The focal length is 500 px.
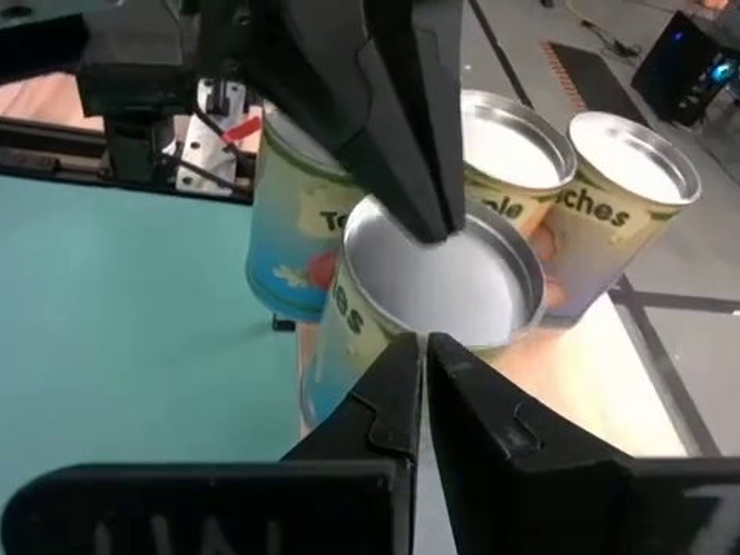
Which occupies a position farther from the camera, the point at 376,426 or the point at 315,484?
the point at 376,426

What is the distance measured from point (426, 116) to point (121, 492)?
0.358 feet

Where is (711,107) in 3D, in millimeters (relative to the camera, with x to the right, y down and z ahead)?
(2116, -1056, 2989)

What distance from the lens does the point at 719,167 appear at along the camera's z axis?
104.86 inches

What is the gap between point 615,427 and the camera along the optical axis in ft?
0.818

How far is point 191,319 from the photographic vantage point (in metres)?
0.398

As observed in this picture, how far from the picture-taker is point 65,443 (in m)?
0.322

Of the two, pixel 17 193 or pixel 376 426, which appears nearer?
pixel 376 426

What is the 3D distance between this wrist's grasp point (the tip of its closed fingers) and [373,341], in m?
0.040

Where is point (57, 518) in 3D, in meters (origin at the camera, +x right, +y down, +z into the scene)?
(-0.022, 0.017, 0.036)

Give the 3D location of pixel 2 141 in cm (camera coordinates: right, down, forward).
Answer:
(-33.9, -12.6, 46.5)

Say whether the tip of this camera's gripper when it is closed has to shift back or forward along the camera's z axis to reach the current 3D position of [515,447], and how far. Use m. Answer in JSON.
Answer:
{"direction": "back", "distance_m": 0.048}

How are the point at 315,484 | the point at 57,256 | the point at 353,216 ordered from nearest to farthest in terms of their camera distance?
the point at 315,484
the point at 353,216
the point at 57,256

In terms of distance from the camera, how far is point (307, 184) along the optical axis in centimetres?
18.4

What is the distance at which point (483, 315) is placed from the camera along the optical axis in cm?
15.0

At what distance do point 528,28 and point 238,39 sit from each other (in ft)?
11.882

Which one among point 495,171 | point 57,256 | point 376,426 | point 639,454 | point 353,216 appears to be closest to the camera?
point 376,426

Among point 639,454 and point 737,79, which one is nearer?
point 639,454

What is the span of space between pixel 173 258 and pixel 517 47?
120.96 inches

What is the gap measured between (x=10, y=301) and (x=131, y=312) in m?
0.083

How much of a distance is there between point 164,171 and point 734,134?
344.2cm

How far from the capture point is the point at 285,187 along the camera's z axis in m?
0.190

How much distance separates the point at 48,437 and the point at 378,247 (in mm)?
288

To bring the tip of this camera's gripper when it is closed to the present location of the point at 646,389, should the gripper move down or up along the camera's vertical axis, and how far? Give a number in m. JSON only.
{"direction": "down", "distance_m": 0.044}

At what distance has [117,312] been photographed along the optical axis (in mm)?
387

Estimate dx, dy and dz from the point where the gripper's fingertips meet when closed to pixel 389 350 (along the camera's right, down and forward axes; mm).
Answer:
(-10, -3, -15)

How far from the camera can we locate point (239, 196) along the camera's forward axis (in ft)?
1.567
